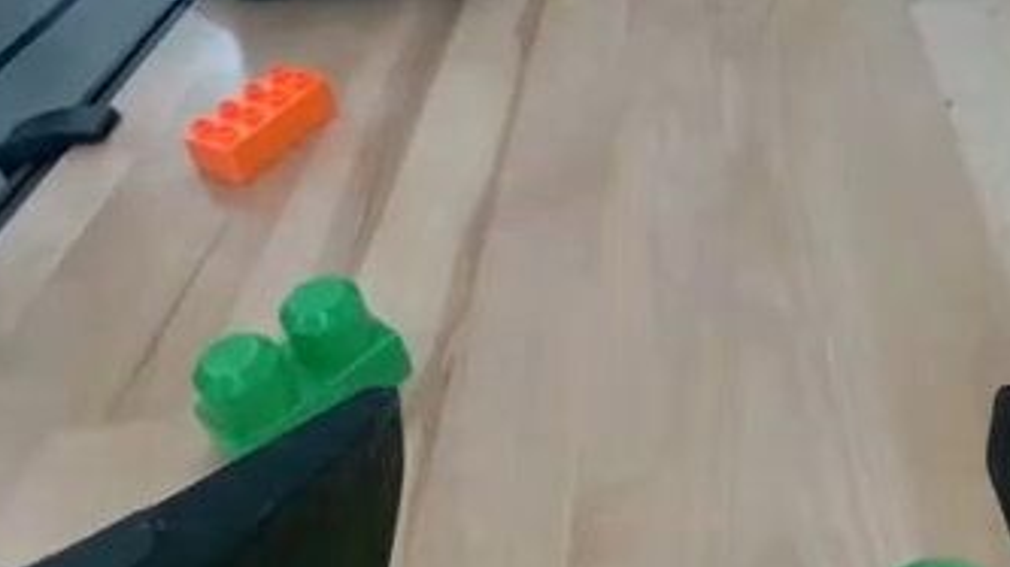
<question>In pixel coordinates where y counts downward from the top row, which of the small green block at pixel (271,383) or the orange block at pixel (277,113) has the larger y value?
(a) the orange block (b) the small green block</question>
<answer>b</answer>
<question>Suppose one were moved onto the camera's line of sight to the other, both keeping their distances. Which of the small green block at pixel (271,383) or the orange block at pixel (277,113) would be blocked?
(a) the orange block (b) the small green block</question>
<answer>a</answer>
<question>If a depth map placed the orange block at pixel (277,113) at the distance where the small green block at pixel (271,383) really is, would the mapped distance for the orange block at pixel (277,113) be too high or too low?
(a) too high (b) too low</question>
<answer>b</answer>
